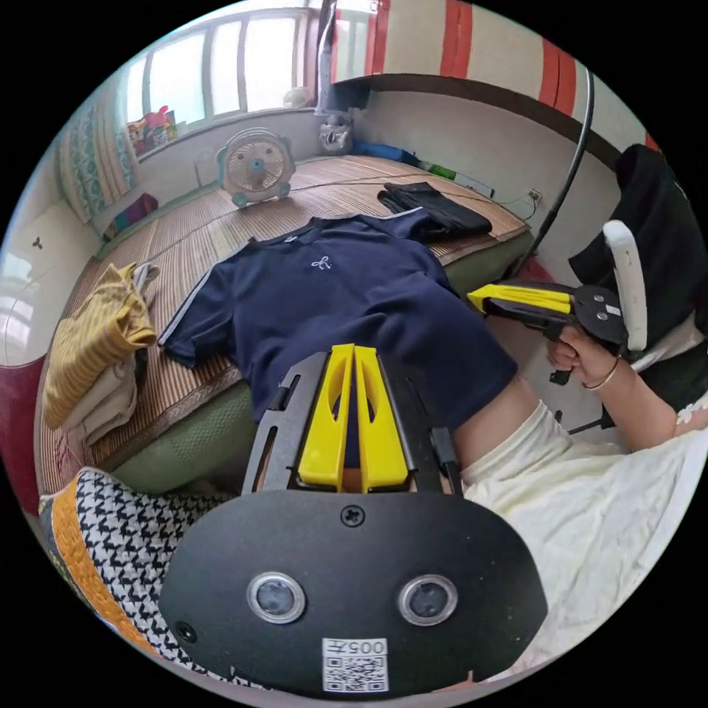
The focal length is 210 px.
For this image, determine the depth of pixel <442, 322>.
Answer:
The depth of pixel <442, 322> is 37.6 cm.
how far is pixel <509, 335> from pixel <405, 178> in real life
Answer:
The vector from pixel <405, 178> to pixel <509, 335> has a length of 133.2 cm.
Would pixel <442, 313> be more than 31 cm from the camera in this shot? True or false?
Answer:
True
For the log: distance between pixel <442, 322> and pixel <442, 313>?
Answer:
The actual distance between pixel <442, 322> and pixel <442, 313> is close to 2.2 cm.
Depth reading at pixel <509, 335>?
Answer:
Pixel <509, 335> sits 128.6 cm from the camera.
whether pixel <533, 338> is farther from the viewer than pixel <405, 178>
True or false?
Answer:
True
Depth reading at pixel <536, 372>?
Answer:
The distance from the camera to pixel <536, 372> comes out to 115.5 cm.
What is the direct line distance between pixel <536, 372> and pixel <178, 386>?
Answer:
The 3D distance between pixel <536, 372> and pixel <178, 386> comes to 186.6 cm.
